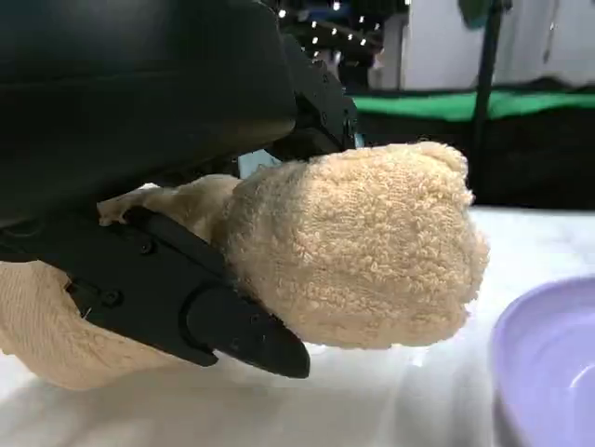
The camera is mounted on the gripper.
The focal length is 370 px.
How far is the surface at (x=490, y=179) from me, looking through this camera?
A: 74.3 cm B: 126.1 cm
=> A: 74.3 cm
Tell me the distance from the viewpoint to the surface at (x=497, y=16).
A: 38.2 cm B: 63.8 cm
=> B: 63.8 cm
So is the surface at (x=374, y=109) further from the camera than 200 cm, would you say?
A: No B: Yes
=> A: No
How far off is the surface at (x=422, y=420) from whoever took this picture?
A: 25.0 cm B: 4.4 cm C: 14.1 cm D: 7.9 cm
=> C: 14.1 cm
does the surface at (x=41, y=384) sit closer to the lens than the surface at (x=547, y=384) does
A: No B: Yes
=> A: No
